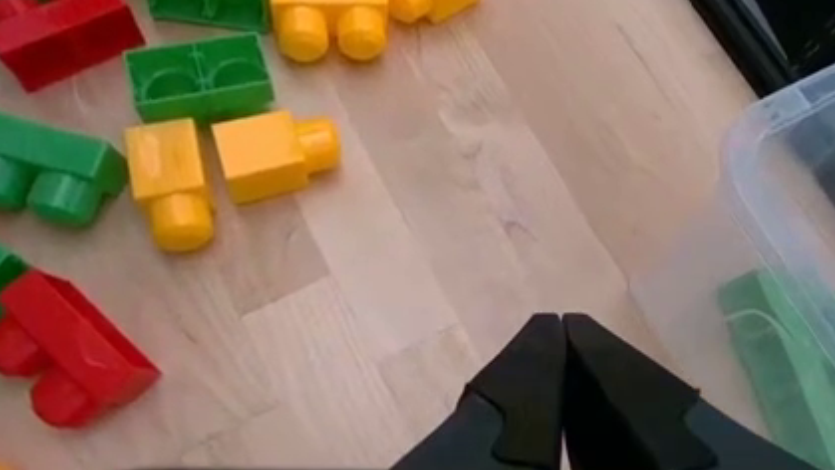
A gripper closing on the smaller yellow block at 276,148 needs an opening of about 0.039 metres.
